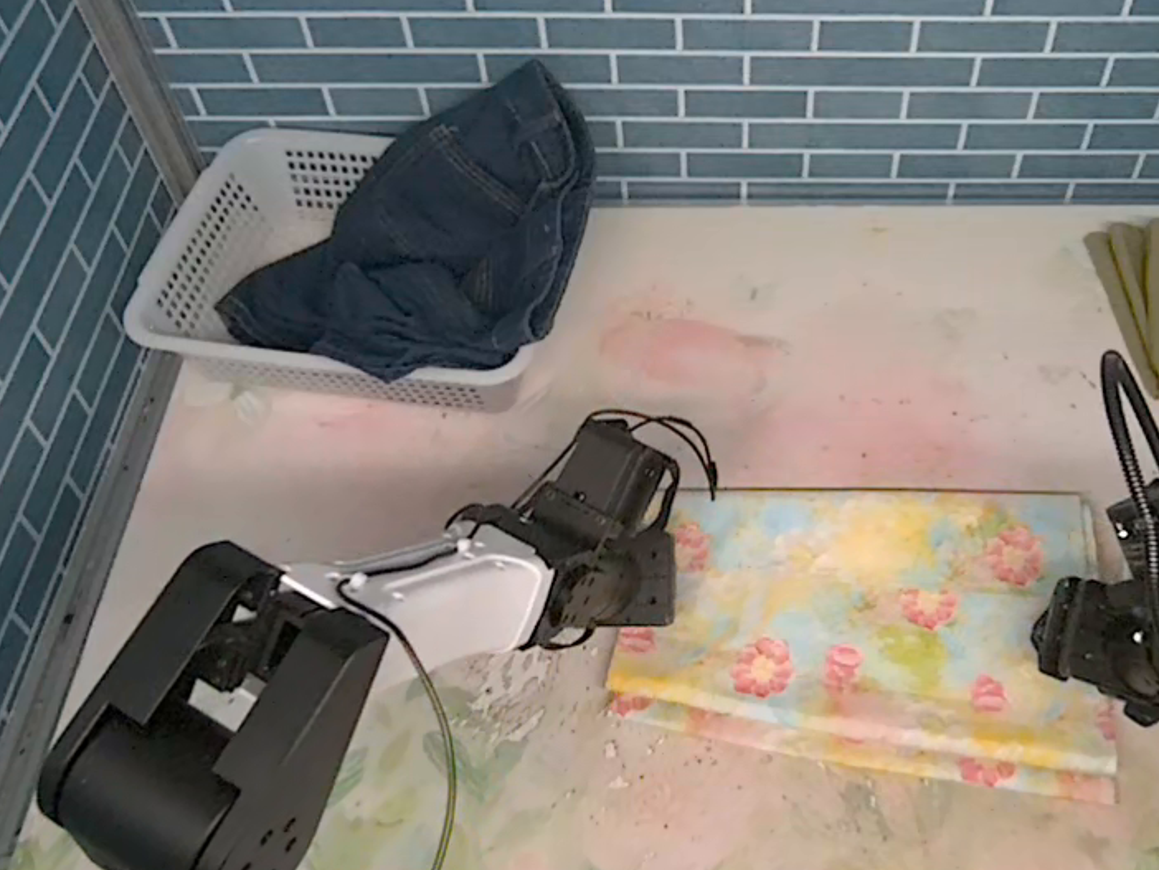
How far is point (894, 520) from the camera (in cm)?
97.9
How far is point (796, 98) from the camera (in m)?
1.178
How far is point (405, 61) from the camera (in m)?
1.141
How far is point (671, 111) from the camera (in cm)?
119.7
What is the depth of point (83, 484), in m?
1.069
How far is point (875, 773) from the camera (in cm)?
87.2
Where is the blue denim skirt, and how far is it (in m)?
(466, 233), 1.162 m
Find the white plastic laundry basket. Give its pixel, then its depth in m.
(268, 185), 1.170 m
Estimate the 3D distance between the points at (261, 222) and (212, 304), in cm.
10.6
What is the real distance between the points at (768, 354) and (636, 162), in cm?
25.6
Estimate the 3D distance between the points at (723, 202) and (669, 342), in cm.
21.3
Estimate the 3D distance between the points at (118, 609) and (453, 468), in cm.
27.9
